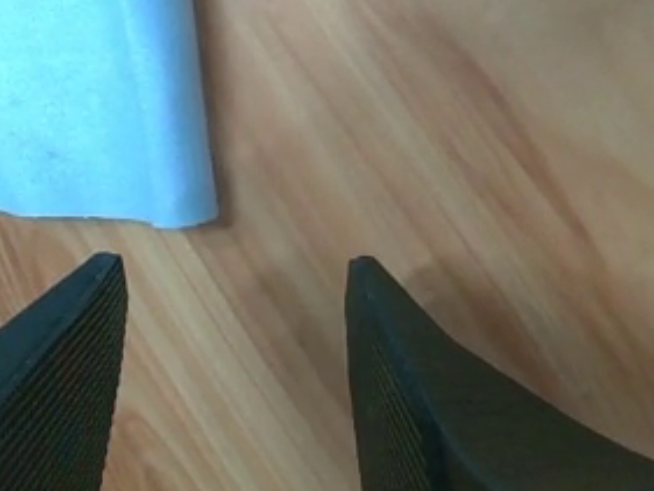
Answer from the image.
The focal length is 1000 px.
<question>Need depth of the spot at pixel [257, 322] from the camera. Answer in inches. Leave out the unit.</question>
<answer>6.9</answer>
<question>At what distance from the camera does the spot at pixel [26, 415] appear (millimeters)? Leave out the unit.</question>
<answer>92</answer>
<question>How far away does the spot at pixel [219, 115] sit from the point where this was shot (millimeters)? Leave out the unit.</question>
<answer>167</answer>
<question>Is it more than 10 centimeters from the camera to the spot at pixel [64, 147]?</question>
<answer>yes</answer>
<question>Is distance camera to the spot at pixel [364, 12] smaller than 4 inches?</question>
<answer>no</answer>
